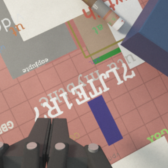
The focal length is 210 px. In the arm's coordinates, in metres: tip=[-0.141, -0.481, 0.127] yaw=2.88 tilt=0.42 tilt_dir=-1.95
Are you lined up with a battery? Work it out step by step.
Battery: pixel (101, 8)
Going straight down, the gripper lands at: (53, 113)
Offset right in the image ~ 0.036 m
Offset up in the image ~ 0.088 m
Image right, in the arm's axes = (cos(yaw), sin(yaw)) = (cos(2.88), sin(2.88)) = (-0.966, 0.259)
Image up, in the arm's axes = (-sin(yaw), cos(yaw)) = (-0.259, -0.966)
Move = offset right * image right + offset up * image up = 0.036 * (-0.966, 0.259) + 0.088 * (-0.259, -0.966) = (-0.058, -0.076) m
Target = tip + move = (-0.141, -0.481) + (-0.058, -0.076) = (-0.199, -0.557) m
Length of the move = sqrt((-0.058)**2 + (-0.076)**2) = 0.096 m
Lined up (within 0.02 m)? 0.096 >= 0.02, so no
